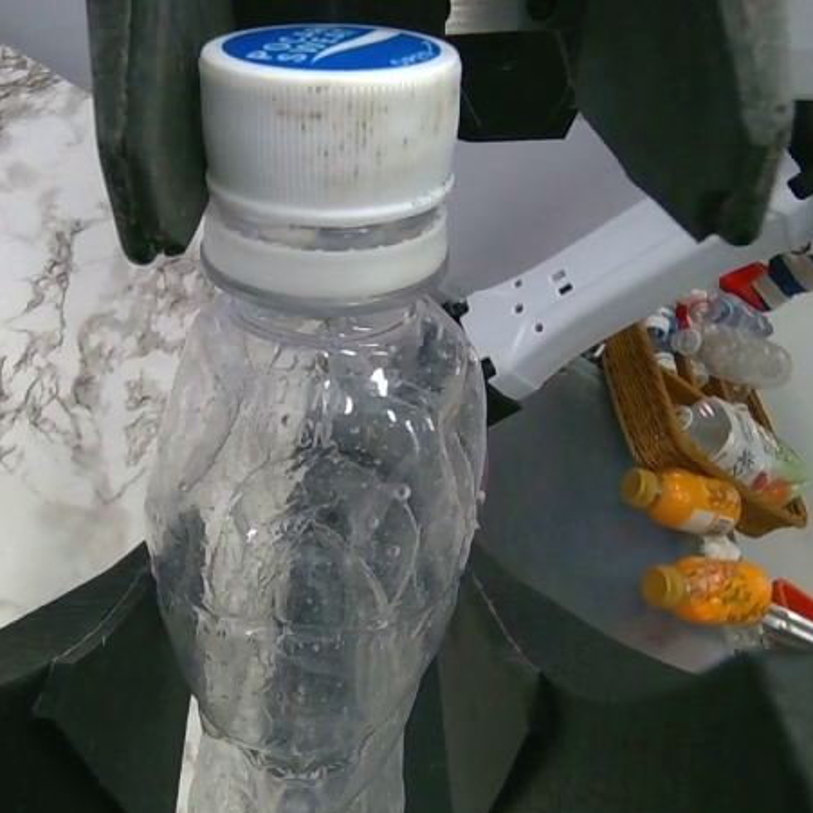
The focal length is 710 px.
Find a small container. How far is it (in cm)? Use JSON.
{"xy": [698, 590], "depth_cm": 67.8}
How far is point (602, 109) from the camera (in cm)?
10.1
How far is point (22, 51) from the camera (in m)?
0.603
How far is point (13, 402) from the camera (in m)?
0.419
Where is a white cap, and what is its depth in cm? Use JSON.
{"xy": [330, 118], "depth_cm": 7.0}
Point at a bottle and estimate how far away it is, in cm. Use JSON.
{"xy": [691, 503], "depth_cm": 73.8}
